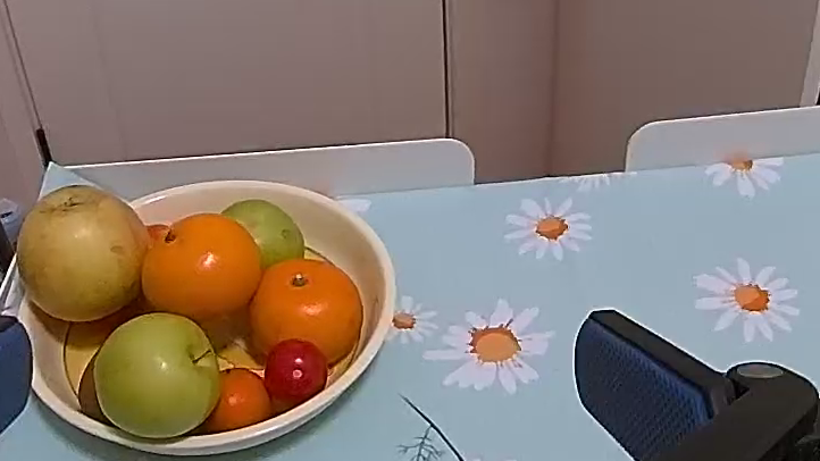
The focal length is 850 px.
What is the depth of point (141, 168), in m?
0.541
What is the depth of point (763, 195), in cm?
49.5
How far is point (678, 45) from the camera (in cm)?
85.9
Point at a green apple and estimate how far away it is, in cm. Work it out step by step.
Pixel: (156, 374)
Edges: (145, 313), (169, 441)
Size in the image = √((169 − 145)² + (441 − 313)²) = 130 px
Physical size ≈ 5.6 cm
Depth = focal length × physical size / size in the image = 850 × 5.6 / 130 = 36.6 cm
